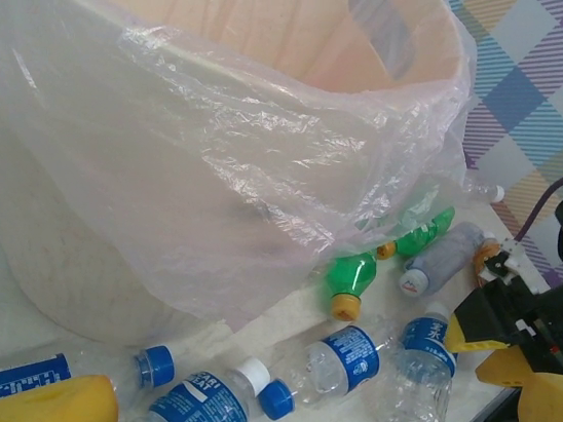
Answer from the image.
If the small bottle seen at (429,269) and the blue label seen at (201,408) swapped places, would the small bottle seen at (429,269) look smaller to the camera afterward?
No.
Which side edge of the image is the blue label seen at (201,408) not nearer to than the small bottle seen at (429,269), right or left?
Right.
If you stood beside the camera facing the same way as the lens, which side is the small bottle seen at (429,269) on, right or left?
Right.
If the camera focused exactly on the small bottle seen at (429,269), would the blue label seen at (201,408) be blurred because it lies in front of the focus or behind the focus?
In front of the focus.
